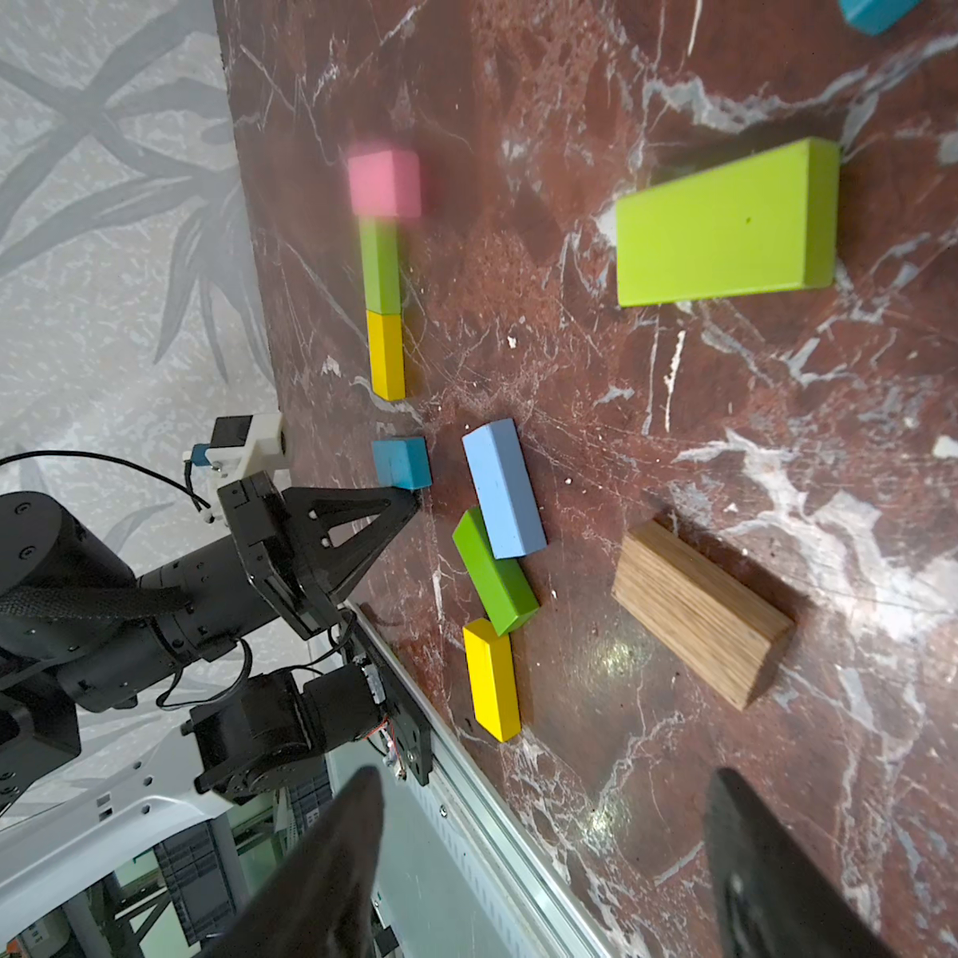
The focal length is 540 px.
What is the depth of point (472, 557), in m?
0.30
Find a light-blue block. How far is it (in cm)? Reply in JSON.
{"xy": [492, 447], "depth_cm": 25.3}
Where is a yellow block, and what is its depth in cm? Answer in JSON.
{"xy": [487, 647], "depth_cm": 30.4}
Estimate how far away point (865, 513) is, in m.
0.14
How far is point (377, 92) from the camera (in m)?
0.30
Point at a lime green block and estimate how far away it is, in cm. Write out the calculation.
Position in the image: (731, 231)
Edge pixels: (617, 232), (836, 210)
Apparent span = √((836 − 617)² + (232 − 210)²) = 220 px
True span ≈ 6.1 cm
Depth = focal length × true span ÷ apparent span = 540 × 6.1 ÷ 220 = 15.0 cm
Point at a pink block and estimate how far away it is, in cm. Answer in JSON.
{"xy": [385, 174], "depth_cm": 27.7}
